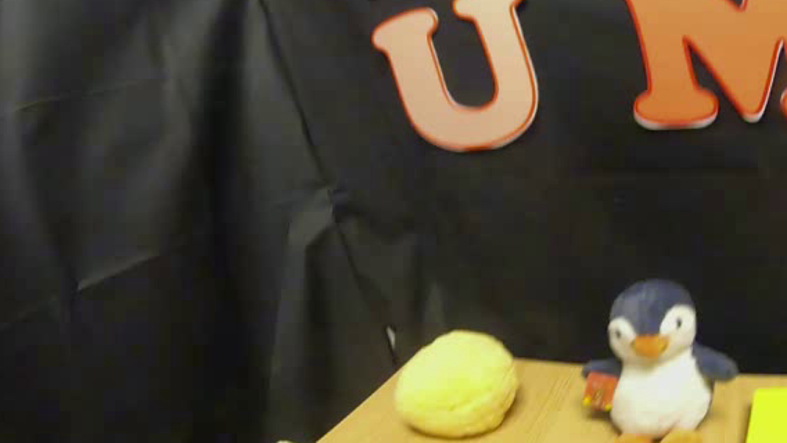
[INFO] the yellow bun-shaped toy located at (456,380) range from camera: 23.2 in.
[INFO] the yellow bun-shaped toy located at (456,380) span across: 6.5 in.
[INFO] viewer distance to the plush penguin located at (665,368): 18.2 in.
